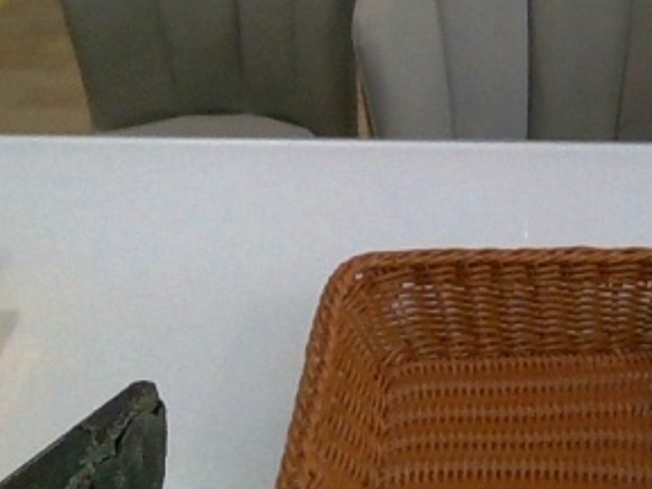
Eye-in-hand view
If you measured straight from the brown basket at <331, 401> to the spot at pixel <598, 456> with a ruler, what would you get? Answer in millimetres.
Answer: 151
